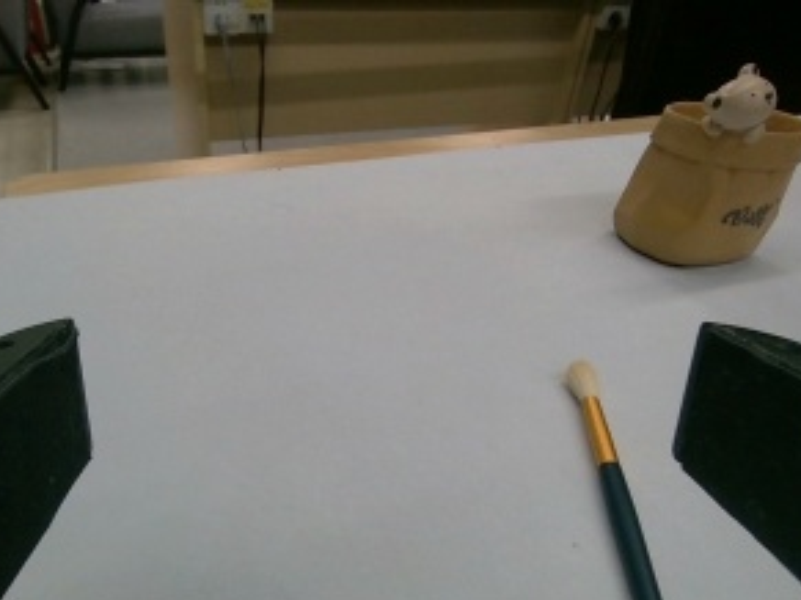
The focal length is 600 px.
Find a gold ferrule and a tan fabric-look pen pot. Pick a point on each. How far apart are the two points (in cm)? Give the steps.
Gold ferrule: pixel (593, 411), depth ≈ 22.6 cm
Tan fabric-look pen pot: pixel (697, 207), depth ≈ 32.3 cm
Offset across the image ≈ 14.1 cm
Depth offset = 32.3 − 22.6 = 9.7 cm
Distance = √(offset across the image² + depth offset²) = √(14.1² + 9.7²) = 17.1 cm
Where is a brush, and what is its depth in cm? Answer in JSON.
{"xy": [579, 372], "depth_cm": 24.3}
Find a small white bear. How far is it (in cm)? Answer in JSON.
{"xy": [741, 103], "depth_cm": 28.9}
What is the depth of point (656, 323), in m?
0.29
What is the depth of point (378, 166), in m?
0.47
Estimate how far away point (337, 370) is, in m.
0.25
